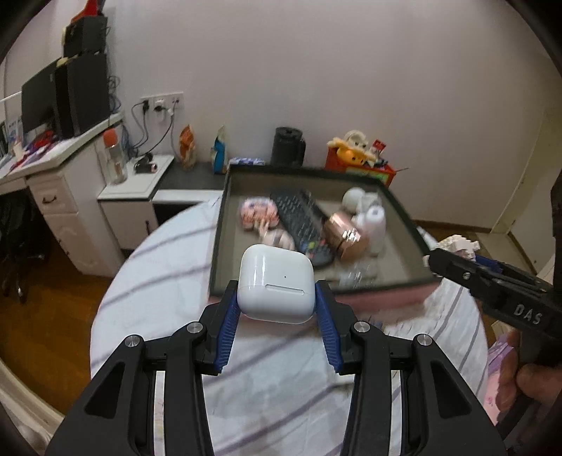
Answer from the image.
Please tell me whether the surface at x=341, y=363 or the surface at x=435, y=158 is farther from the camera.
The surface at x=435, y=158
Is the surface at x=389, y=93 nearer than 370 mm to the camera or not? Answer yes or no.
No
Depth of the surface at x=389, y=138 from the viewer?
Roughly 1066 mm
how far away is the surface at x=327, y=90 from the camera in this shot
Roughly 884 mm
depth of the surface at x=189, y=83
Roughly 798 mm
Estimate the distance that separates the surface at x=341, y=363 and the surface at x=327, y=90.
Roughly 1129 mm
How far does the surface at x=189, y=83 sit from the surface at x=435, y=158?
Roughly 1577 mm
